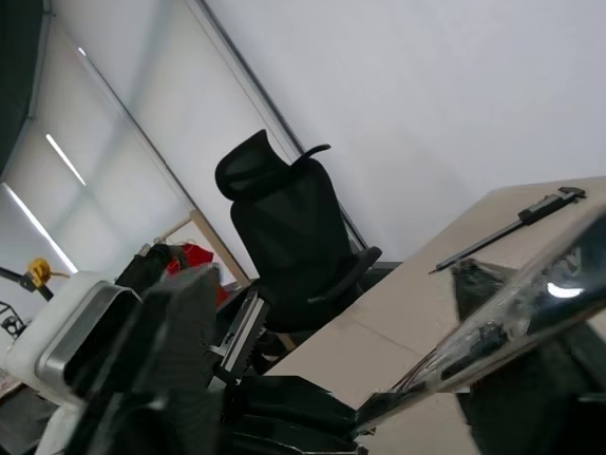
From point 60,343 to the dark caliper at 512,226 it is 23.2 in.
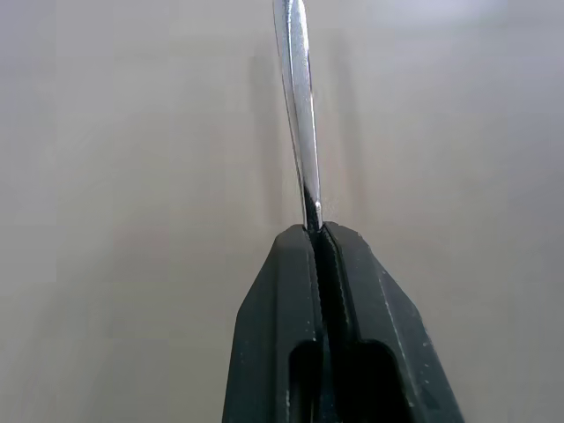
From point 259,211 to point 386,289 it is 2.8 in.
